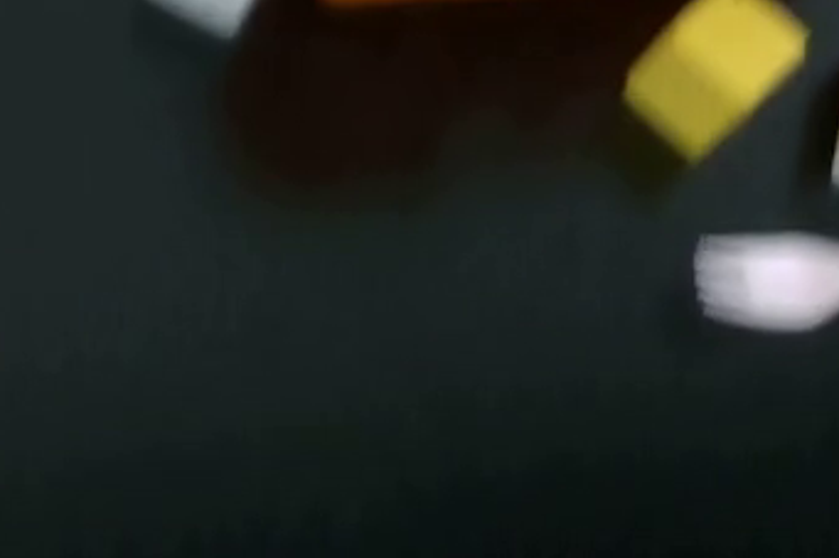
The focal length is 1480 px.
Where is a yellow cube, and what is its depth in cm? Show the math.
Position in the image: (736, 40)
Edge pixels: (674, 22), (757, 105)
Size in the image = sqrt((757 - 674)^2 + (105 - 22)^2) = 117 px
True size: about 3.9 cm
Distance from the camera = focal length * true size / size in the image = 1480 * 3.9 / 117 = 49.3 cm
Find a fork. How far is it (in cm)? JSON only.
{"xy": [786, 279], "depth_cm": 50.3}
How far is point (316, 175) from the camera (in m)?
0.48
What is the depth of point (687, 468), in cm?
47.2
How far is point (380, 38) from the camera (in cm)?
50.9
